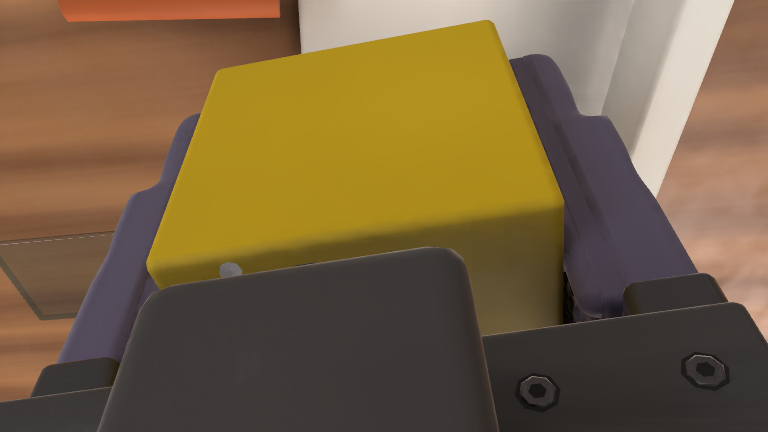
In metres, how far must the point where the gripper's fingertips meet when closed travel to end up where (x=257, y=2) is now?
0.083

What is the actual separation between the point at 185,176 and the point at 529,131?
0.061 m

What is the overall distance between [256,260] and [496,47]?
6.7 centimetres

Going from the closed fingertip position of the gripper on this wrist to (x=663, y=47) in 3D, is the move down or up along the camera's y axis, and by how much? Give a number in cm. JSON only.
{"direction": "up", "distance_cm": 2.8}

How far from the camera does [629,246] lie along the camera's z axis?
9.3 cm

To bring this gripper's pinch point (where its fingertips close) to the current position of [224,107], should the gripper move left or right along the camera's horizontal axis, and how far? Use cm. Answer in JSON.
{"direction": "left", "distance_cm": 3.0}

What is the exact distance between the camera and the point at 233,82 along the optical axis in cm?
13.6

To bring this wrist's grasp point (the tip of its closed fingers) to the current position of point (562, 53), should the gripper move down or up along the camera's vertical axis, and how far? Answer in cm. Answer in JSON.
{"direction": "up", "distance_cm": 4.1}

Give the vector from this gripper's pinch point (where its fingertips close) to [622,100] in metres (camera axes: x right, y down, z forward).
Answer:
(0.084, -0.018, 0.054)

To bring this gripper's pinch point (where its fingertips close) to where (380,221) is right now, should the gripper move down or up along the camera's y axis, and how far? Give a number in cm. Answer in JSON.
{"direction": "down", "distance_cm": 2.2}

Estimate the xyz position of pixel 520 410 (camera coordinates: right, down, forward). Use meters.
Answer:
(0.015, 0.021, 0.066)

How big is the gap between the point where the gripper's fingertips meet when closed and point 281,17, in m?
0.107

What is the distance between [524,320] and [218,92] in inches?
3.14

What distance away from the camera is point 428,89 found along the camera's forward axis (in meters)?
0.119

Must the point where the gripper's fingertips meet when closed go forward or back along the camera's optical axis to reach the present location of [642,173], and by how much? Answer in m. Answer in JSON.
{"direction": "forward", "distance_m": 0.051}

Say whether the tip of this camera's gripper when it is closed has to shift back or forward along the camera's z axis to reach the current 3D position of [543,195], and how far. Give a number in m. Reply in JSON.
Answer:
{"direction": "back", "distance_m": 0.067}

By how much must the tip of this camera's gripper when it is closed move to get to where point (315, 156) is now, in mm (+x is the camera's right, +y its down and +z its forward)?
(-9, 11, -48)

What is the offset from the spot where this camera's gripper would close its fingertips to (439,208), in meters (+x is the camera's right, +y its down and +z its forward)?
(0.011, 0.020, -0.065)

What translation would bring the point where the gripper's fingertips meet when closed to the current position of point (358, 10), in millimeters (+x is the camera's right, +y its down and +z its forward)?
(-6, -55, 73)

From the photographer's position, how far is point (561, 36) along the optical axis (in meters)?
0.234
